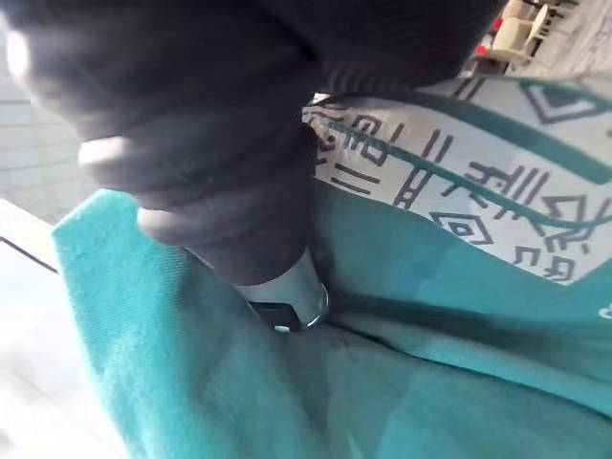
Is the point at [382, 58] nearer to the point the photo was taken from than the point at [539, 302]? Yes.
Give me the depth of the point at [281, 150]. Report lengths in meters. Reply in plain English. Approximately 0.065m.
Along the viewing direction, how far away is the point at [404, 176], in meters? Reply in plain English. The point at [404, 176] sits about 0.081m away.
